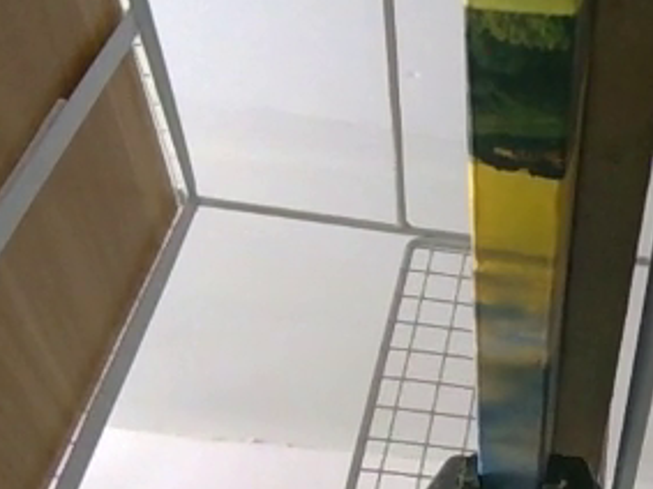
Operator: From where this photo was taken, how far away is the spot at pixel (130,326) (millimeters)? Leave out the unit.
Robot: 387
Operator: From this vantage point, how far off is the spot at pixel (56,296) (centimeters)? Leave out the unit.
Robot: 33.6
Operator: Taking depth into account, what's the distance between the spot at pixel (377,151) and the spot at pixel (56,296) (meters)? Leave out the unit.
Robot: 0.289
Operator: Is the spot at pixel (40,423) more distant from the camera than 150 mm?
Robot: yes
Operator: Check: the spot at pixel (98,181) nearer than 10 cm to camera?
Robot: no
